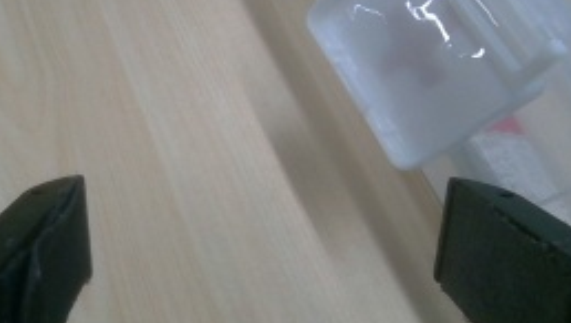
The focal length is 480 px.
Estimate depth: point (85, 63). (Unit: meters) 0.214m
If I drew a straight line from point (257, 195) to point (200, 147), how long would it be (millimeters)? 33mm
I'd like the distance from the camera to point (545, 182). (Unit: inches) 9.0in
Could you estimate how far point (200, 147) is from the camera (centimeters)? 20.9cm
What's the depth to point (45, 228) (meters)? 0.073m
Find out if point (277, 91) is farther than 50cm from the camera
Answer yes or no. no
